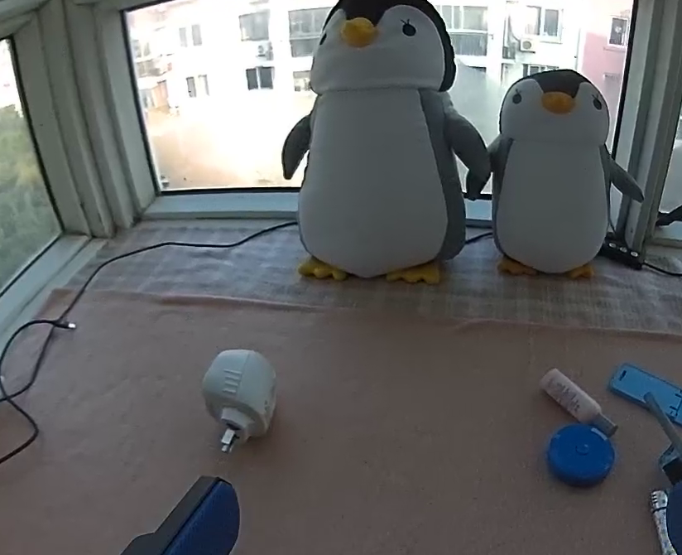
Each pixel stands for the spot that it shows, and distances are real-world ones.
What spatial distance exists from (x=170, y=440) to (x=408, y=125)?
1.109 ft

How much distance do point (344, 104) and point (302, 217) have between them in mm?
129

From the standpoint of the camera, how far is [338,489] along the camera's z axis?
32.7 centimetres

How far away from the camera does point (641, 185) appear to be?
18.93 inches

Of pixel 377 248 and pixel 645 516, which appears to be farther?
pixel 377 248

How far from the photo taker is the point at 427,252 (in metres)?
0.507

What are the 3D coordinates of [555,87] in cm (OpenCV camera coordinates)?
(18.5, -17.8, 41.1)

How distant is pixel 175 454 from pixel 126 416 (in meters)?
0.072

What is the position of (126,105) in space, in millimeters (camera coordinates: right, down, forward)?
(-304, -236, 632)

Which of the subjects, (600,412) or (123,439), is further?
(123,439)

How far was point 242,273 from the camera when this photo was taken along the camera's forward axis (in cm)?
56.5

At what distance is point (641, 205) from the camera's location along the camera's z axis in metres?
0.488

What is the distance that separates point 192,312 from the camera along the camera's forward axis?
0.515 m

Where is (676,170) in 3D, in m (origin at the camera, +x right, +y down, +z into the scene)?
(0.392, -0.141, 0.505)

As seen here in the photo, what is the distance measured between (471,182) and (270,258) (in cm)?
24.1

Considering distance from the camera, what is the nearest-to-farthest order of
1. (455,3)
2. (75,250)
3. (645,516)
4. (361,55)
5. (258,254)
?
(645,516)
(361,55)
(455,3)
(258,254)
(75,250)

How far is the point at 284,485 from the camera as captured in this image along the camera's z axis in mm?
335

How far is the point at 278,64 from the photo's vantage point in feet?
1.918

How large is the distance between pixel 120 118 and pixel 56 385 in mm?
363

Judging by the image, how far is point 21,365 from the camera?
0.480 meters

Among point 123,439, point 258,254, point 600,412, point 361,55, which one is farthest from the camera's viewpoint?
point 258,254

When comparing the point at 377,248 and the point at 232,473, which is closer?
the point at 232,473

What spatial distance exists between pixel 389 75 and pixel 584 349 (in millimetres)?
300
